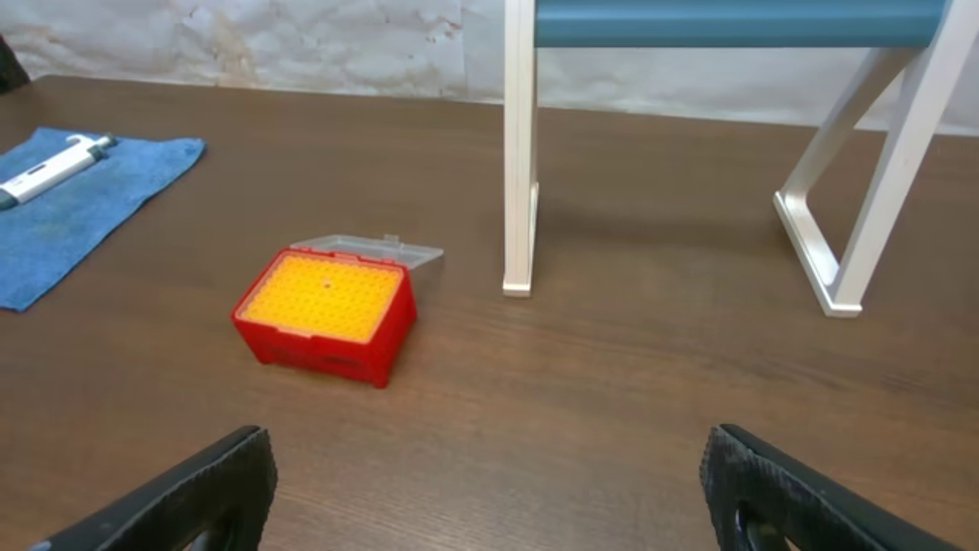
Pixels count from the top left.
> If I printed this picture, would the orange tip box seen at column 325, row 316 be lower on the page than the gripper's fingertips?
no
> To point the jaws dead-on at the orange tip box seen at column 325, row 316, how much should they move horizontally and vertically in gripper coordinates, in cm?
13.0 cm left, 13.6 cm down
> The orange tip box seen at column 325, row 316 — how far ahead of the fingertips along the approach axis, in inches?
9.9 in
